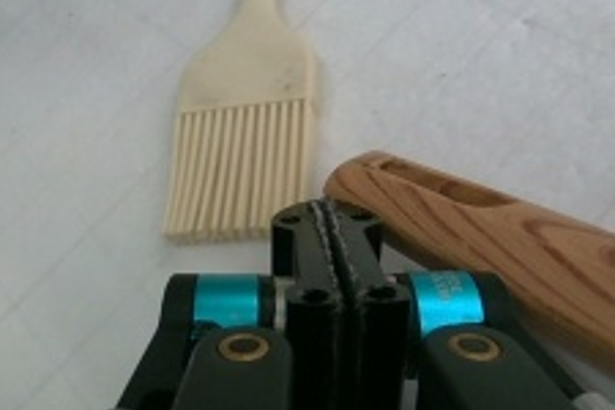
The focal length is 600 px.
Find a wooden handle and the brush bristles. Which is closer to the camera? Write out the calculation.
Wooden handle: pixel (613, 299), depth ~ 8.7 cm
Brush bristles: pixel (247, 148), depth ~ 12.0 cm
Compare the depths: 8.7 < 12.0
Answer: wooden handle
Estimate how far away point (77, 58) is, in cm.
16.1
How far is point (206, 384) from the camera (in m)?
0.061
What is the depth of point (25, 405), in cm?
12.2
